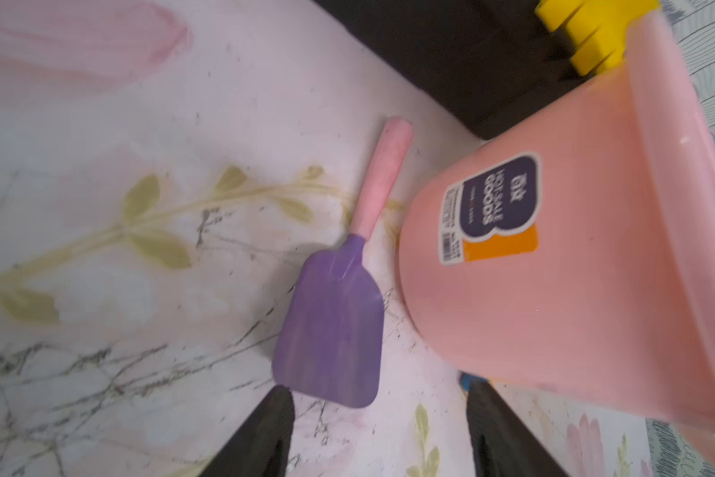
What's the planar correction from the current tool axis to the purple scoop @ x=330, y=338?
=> left by 3.2 cm; down by 5.6 cm
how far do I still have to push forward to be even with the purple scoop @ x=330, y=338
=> approximately 8.0 cm
